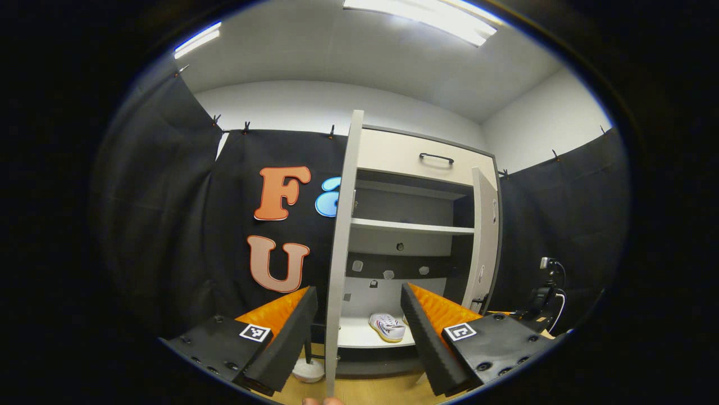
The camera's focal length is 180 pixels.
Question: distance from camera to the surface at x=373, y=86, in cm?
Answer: 131.9cm, roughly.

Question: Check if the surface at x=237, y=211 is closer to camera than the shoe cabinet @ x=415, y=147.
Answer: Nope.

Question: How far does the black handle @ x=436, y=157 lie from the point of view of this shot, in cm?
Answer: About 46.9cm.

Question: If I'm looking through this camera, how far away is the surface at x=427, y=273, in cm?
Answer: Approximately 71.8cm.

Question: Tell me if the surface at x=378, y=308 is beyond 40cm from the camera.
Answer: Yep.

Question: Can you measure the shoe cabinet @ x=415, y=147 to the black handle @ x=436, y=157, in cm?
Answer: Estimated: 6.9cm.

